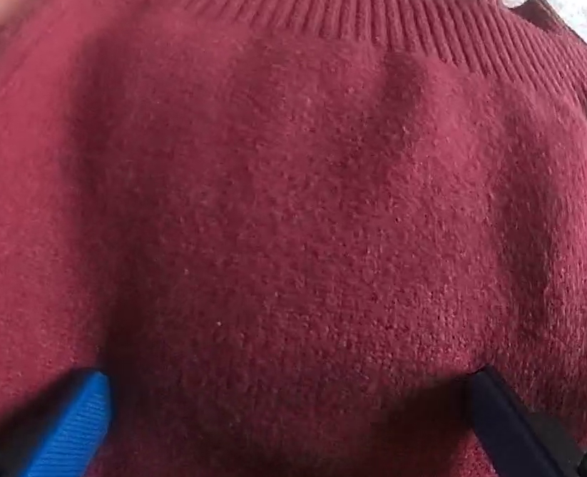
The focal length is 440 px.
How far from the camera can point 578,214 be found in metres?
0.129

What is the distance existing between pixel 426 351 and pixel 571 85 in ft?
0.506

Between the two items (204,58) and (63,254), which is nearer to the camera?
(63,254)

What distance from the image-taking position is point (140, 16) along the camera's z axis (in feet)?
0.476

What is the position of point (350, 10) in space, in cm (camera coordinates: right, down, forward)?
(2.3, -9.3, 16.1)

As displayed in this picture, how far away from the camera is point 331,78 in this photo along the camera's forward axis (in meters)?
0.137

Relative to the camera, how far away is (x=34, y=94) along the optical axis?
12.0 cm

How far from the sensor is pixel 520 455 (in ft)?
0.256

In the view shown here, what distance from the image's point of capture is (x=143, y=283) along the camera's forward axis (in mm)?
107

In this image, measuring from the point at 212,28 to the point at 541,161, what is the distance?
12.7cm

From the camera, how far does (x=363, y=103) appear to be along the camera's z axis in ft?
0.438

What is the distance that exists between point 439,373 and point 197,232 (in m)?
0.072

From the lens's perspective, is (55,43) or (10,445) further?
(55,43)

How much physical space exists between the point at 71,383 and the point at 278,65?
0.113 meters

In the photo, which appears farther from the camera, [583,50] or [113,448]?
[583,50]

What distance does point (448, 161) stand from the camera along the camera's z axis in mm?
129

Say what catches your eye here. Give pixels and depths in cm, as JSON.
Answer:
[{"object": "dark red knit sweater", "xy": [327, 217], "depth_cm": 11.7}]

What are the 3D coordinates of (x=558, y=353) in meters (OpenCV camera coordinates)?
(0.078, 0.033, 0.110)
